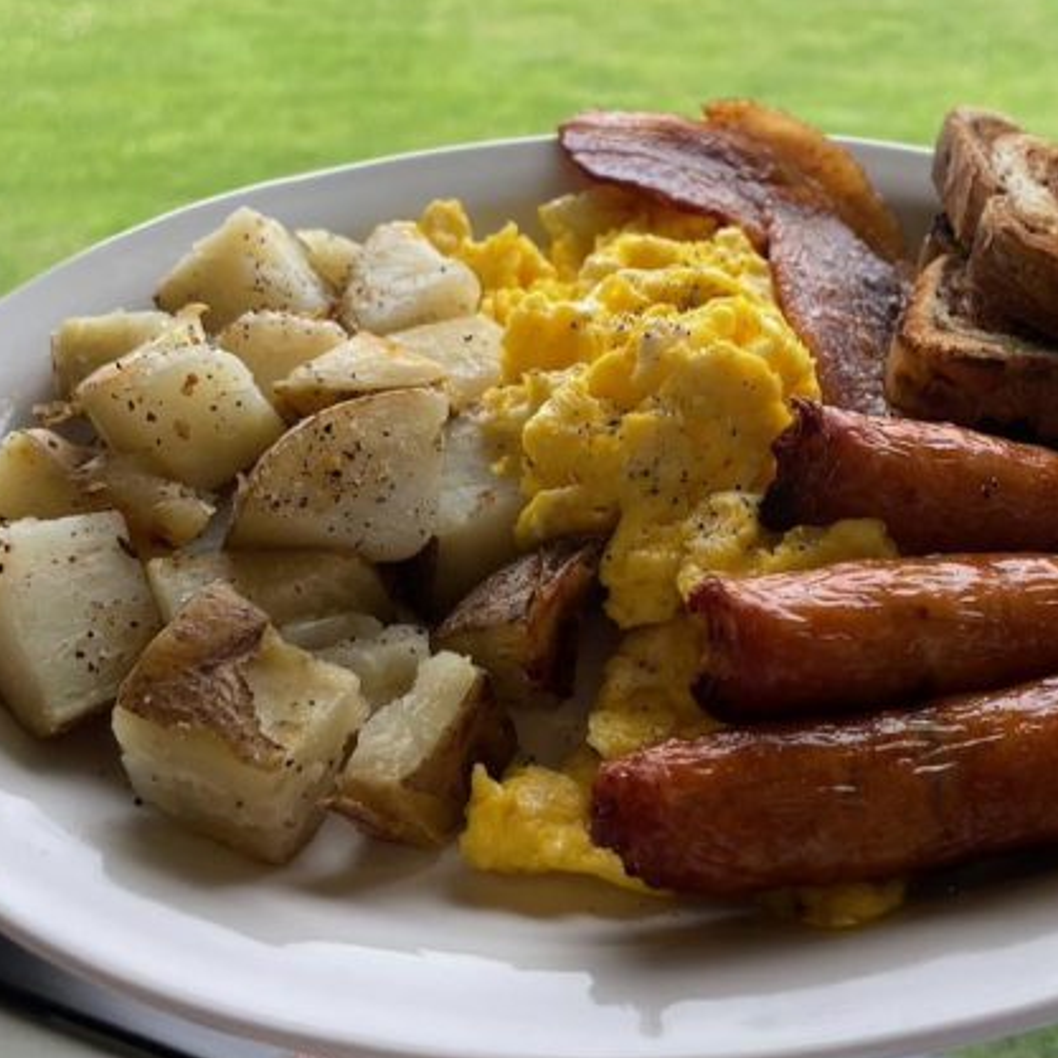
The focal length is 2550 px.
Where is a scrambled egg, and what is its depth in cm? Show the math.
Location: (640, 475)
Edge pixels: (625, 196), (635, 886)
Apparent size = √((635 - 625)² + (886 - 196)²) = 690 px
True size ≈ 11.1 cm
Depth = focal length × true size / apparent size = 2550 × 11.1 / 690 = 41.0 cm
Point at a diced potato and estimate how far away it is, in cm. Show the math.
Location: (237, 726)
Edge pixels: (176, 617), (303, 846)
Apparent size = √((303 - 176)² + (846 - 617)²) = 262 px
True size ≈ 3.9 cm
Depth = focal length × true size / apparent size = 2550 × 3.9 / 262 = 38.0 cm
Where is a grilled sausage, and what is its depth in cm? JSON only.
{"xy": [957, 770], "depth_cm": 35.3}
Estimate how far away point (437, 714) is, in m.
0.38
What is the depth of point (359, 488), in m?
0.41
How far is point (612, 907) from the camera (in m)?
0.37
